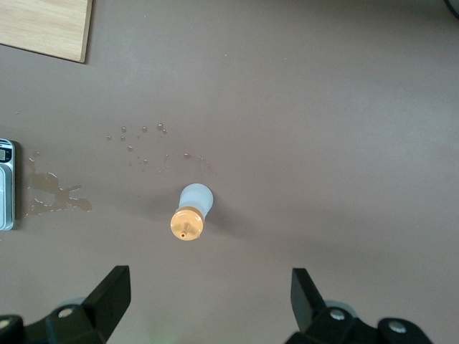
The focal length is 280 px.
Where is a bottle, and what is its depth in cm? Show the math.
Position in the image: (196, 197)
Opposite edges: (178, 207), (204, 217)
Size in the image = sqrt((204 - 178)^2 + (217 - 207)^2) = 28 px
Physical size: about 4.8 cm
Depth = focal length * physical size / size in the image = 280 * 4.8 / 28 = 48.0 cm
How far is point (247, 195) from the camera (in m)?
0.604
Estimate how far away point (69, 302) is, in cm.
66.4
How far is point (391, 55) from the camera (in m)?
0.545
